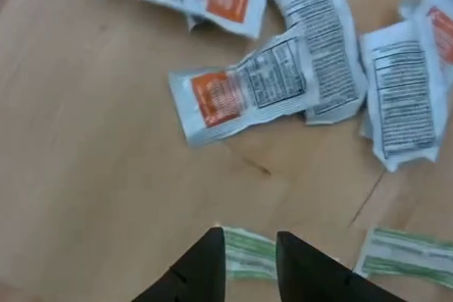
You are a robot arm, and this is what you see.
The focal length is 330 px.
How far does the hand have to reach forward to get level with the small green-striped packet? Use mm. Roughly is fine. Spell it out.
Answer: thirty-two millimetres
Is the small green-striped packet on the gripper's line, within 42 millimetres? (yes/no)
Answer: yes
